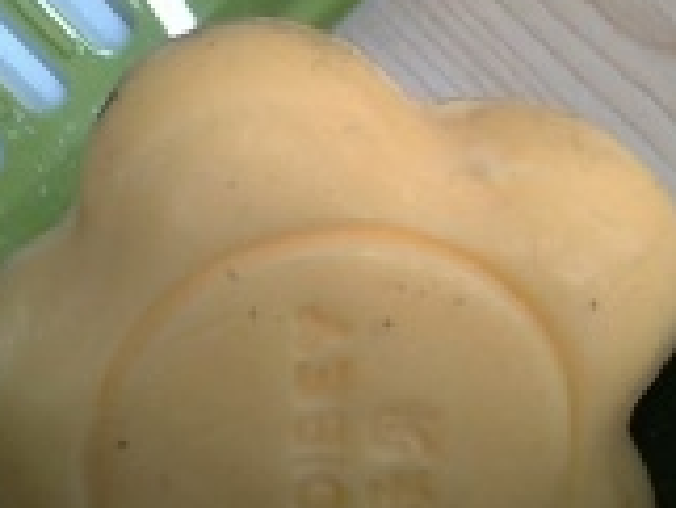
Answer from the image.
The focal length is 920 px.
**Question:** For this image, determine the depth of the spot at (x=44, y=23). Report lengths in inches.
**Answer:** roughly 6.7 inches

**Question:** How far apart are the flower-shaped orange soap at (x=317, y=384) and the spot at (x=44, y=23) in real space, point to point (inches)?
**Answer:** roughly 5.2 inches

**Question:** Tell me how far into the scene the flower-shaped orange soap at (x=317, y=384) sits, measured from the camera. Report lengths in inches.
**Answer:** roughly 2.6 inches

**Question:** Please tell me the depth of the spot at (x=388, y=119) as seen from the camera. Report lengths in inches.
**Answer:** roughly 2.7 inches

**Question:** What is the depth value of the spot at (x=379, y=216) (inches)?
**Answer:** roughly 2.6 inches

